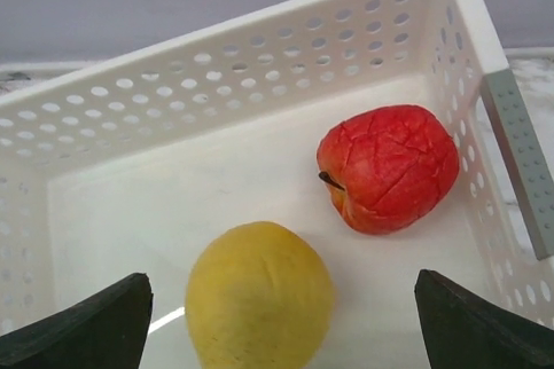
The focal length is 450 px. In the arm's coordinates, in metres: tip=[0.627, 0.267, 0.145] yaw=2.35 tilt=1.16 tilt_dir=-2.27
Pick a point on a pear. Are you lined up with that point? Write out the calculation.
Pear: pixel (257, 306)
Going straight down, the gripper lands at: (320, 303)
Gap right in the picture: about -0.026 m
Gap up in the picture: about -0.002 m
Picture right, in the arm's axes = (cos(yaw), sin(yaw)) = (cos(2.35), sin(2.35)) = (-0.703, 0.711)
Picture up, in the arm's axes = (-sin(yaw), cos(yaw)) = (-0.711, -0.703)
Move = gap right * picture right + gap up * picture up = -0.026 * (-0.703, 0.711) + (-0.002) * (-0.711, -0.703) = (0.020, -0.017) m
New position = tip + move = (0.627, 0.267) + (0.020, -0.017) = (0.647, 0.250) m
Distance to move = sqrt(0.020^2 + (-0.017)^2) = 0.026 m
Lined up (within 0.02 m)? 0.026 >= 0.02, so no
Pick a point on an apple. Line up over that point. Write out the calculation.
Apple: pixel (389, 169)
Going straight down, the gripper lands at: (320, 303)
Gap right in the picture: about 0.036 m
Gap up in the picture: about 0.060 m
Picture right, in the arm's axes = (cos(yaw), sin(yaw)) = (cos(2.35), sin(2.35)) = (-0.703, 0.711)
Picture up, in the arm's axes = (-sin(yaw), cos(yaw)) = (-0.711, -0.703)
Move = gap right * picture right + gap up * picture up = 0.036 * (-0.703, 0.711) + 0.060 * (-0.711, -0.703) = (-0.068, -0.017) m
New position = tip + move = (0.627, 0.267) + (-0.068, -0.017) = (0.559, 0.250) m
Distance to move = sqrt((-0.068)^2 + (-0.017)^2) = 0.070 m
Lined up to begin with (within 0.02 m)? 0.070 >= 0.02, so no
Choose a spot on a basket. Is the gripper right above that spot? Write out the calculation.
Basket: pixel (471, 48)
Going straight down, the gripper lands at: (320, 303)
Gap right in the picture: about 0.075 m
Gap up in the picture: about 0.103 m
Picture right, in the arm's axes = (cos(yaw), sin(yaw)) = (cos(2.35), sin(2.35)) = (-0.703, 0.711)
Picture up, in the arm's axes = (-sin(yaw), cos(yaw)) = (-0.711, -0.703)
Move = gap right * picture right + gap up * picture up = 0.075 * (-0.703, 0.711) + 0.103 * (-0.711, -0.703) = (-0.126, -0.019) m
New position = tip + move = (0.627, 0.267) + (-0.126, -0.019) = (0.501, 0.248) m
Distance to move = sqrt((-0.126)^2 + (-0.019)^2) = 0.127 m
Lined up (within 0.02 m)? 0.127 >= 0.02, so no
